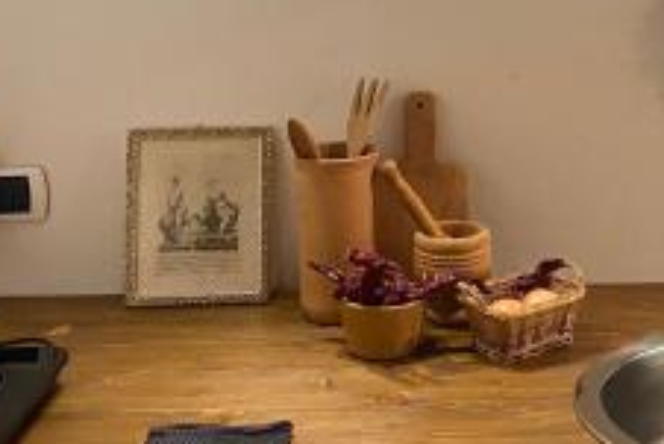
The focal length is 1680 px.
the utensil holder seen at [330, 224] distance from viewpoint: 238 centimetres
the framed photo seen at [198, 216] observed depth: 249 centimetres
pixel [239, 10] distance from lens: 249 centimetres
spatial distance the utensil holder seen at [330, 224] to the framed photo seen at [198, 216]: 23 centimetres
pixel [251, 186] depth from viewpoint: 249 centimetres
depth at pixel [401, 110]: 251 centimetres
